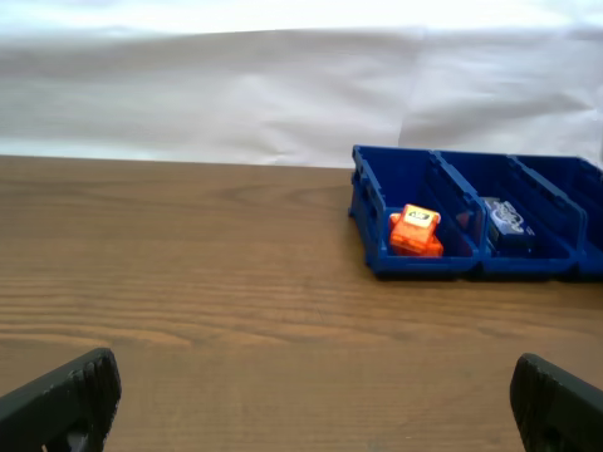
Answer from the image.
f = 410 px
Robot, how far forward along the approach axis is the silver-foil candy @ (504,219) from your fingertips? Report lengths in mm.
332 millimetres.
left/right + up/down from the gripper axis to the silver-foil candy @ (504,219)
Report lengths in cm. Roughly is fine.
Right by 19 centimetres, down by 11 centimetres.
